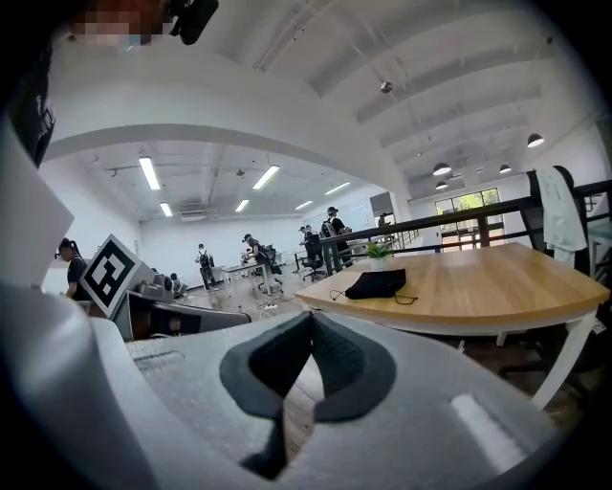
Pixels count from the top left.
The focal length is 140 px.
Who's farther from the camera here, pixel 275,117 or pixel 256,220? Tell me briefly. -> Farther: pixel 256,220
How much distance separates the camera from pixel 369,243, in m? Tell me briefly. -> Around 0.86 m.
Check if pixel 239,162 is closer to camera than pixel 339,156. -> no
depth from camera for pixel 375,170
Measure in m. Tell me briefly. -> Approximately 3.25 m.
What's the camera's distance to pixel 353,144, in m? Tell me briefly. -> Looks like 2.62 m.
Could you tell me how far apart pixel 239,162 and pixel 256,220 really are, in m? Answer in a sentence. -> I get 2.86 m.
